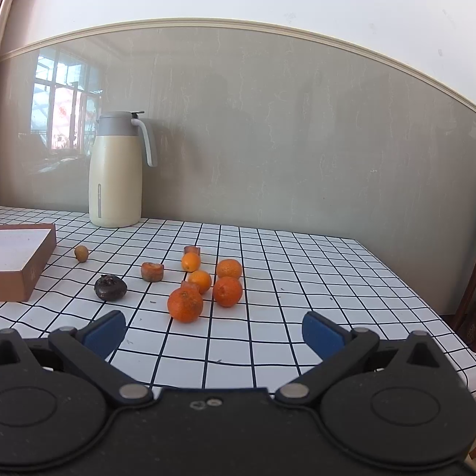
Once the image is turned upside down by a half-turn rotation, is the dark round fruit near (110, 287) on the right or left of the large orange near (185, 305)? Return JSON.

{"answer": "right"}

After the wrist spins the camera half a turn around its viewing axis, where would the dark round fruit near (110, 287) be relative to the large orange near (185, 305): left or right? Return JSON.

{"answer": "right"}

